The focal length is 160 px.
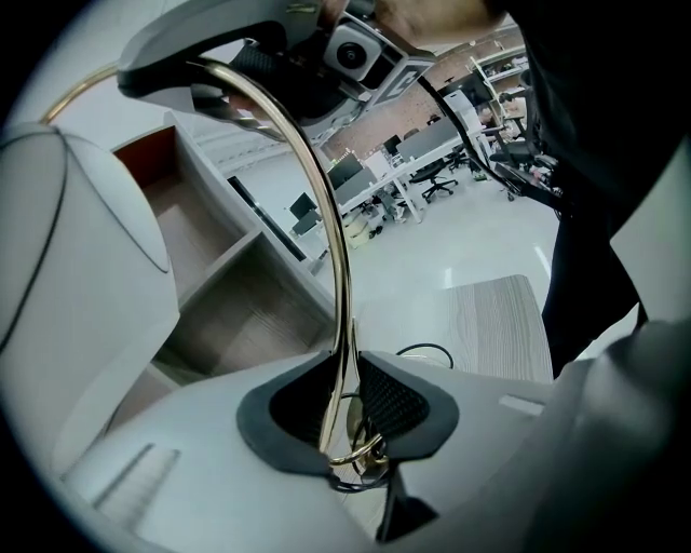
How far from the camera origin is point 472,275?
1.084 m

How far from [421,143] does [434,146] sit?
0.151m

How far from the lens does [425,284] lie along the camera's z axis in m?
1.355

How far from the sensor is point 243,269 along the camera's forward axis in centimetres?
33.6

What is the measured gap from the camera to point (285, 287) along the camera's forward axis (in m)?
0.373

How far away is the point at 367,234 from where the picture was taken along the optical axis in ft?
9.466

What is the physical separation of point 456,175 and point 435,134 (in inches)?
67.17

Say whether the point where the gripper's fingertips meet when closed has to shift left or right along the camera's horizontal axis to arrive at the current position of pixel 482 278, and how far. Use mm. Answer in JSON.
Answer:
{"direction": "right", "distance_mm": 1003}

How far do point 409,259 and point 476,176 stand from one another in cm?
182.4

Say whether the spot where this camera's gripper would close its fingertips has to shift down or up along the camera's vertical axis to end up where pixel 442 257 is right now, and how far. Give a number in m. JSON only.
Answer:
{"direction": "up", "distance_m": 0.207}

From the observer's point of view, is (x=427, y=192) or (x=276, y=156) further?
(x=276, y=156)

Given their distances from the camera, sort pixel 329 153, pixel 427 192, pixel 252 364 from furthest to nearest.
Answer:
pixel 329 153 > pixel 427 192 > pixel 252 364

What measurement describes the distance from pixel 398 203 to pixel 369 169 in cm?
117.8

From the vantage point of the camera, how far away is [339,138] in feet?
12.111

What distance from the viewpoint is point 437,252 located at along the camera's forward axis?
1.536 metres

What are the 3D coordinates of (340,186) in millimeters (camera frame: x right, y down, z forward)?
(-83, -1276, 2217)

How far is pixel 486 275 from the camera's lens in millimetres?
996

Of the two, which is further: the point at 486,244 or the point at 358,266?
the point at 358,266

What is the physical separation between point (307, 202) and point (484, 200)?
273.1 cm

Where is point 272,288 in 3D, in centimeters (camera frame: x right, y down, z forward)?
(-17.8, 3.8, 37.3)

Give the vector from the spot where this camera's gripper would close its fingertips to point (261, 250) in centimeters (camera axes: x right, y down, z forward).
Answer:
(-17.8, -10.0, 19.5)

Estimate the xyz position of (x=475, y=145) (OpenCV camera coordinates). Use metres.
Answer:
(1.695, -1.684, 1.462)

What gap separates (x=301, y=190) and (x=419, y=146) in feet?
10.098

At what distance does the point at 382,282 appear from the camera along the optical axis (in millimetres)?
1782

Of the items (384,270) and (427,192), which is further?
(427,192)

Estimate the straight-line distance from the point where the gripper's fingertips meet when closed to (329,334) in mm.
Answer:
314

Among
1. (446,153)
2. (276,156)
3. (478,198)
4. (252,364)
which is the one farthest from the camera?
(276,156)
